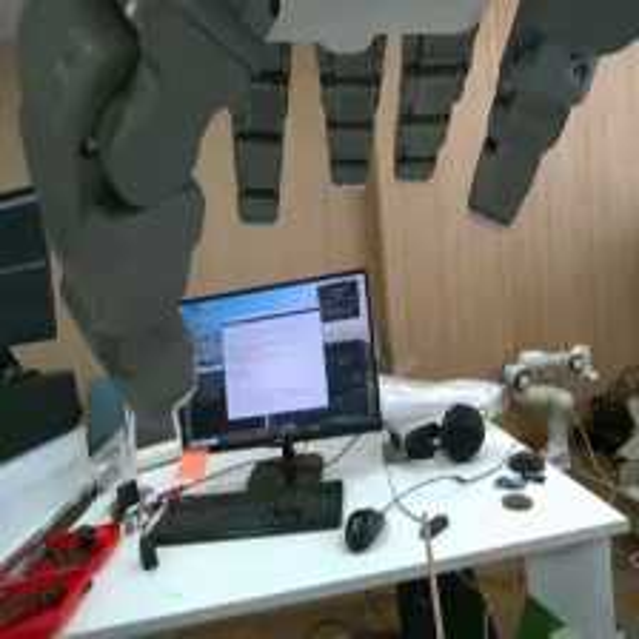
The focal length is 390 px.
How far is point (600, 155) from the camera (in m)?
2.687
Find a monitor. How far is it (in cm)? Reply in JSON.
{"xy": [283, 363], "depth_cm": 102.7}
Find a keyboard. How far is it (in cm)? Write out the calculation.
Location: (318, 506)
Edges: (157, 523), (341, 505)
Apparent span = √((341 - 157)² + (523 - 505)²) = 185 px
True span ≈ 41.9 cm
Distance from the camera = focal length · true span / apparent span = 390 · 41.9 / 185 = 88.3 cm
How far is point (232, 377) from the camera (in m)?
1.038
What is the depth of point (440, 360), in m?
2.511
